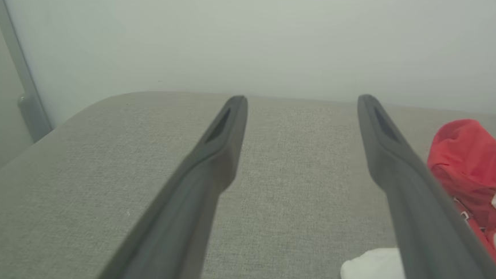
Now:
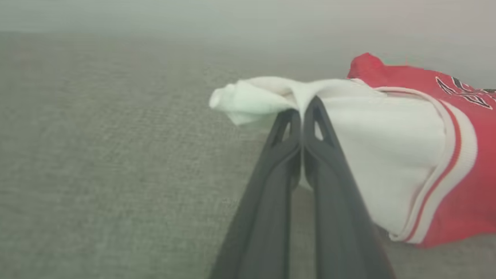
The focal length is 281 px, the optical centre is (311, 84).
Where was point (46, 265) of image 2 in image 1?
[194, 143]
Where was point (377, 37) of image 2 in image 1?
[333, 75]
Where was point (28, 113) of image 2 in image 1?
[170, 111]
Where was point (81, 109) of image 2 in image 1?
[190, 109]
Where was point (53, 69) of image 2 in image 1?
[172, 99]
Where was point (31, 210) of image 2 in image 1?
[184, 133]
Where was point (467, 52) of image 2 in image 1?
[388, 75]
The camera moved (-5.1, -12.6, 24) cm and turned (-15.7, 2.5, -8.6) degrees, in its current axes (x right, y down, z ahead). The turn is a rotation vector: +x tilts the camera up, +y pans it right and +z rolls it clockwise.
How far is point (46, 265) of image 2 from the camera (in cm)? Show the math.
Match in image 1: (194, 143)
Lens distortion: too large to triangulate
Depth by eye: about 11.5 cm
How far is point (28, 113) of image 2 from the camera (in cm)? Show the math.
Match in image 1: (170, 111)
Lens distortion: too large to triangulate
Depth by eye: about 17.0 cm
